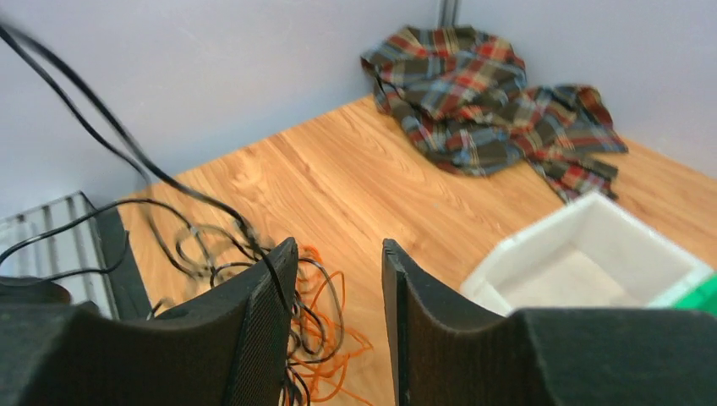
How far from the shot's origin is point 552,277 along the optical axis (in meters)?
0.407

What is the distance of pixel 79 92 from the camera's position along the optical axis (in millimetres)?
463

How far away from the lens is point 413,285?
0.094 metres

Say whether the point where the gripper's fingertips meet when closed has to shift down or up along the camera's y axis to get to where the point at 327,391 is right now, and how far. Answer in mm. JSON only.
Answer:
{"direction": "down", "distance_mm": 157}

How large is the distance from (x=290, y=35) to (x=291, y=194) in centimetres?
26.8

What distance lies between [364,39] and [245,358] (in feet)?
2.245

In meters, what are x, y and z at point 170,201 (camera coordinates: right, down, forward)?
(-0.264, 0.001, 0.516)

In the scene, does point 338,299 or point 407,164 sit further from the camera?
point 407,164

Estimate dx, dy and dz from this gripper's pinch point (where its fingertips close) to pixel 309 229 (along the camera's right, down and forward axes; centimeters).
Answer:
(-5.3, 1.8, 32.3)

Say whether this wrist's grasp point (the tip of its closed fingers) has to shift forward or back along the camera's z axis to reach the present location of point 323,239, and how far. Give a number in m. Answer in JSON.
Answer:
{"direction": "forward", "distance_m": 0.310}

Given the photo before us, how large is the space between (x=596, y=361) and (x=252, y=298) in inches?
2.82

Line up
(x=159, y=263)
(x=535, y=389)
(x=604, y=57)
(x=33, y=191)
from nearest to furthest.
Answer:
1. (x=535, y=389)
2. (x=159, y=263)
3. (x=33, y=191)
4. (x=604, y=57)

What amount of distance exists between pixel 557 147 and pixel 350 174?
1.042 ft

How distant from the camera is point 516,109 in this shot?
0.584 meters

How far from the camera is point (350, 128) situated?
24.54 inches

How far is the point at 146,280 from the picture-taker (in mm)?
427

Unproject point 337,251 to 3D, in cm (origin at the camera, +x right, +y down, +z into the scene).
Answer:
(-2.1, 6.2, 44.6)

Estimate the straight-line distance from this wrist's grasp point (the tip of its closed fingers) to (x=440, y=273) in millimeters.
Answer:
297

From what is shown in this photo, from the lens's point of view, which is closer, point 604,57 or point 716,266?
point 716,266

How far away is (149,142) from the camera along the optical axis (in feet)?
1.799

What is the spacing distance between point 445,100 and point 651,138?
0.318 metres

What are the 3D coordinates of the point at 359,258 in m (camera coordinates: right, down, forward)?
(0.006, 0.069, 0.437)

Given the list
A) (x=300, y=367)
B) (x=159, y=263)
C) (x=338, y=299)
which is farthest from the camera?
(x=159, y=263)

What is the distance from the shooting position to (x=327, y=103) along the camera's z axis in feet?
2.308

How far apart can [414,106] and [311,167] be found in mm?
202

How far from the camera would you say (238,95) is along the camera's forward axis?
589 mm
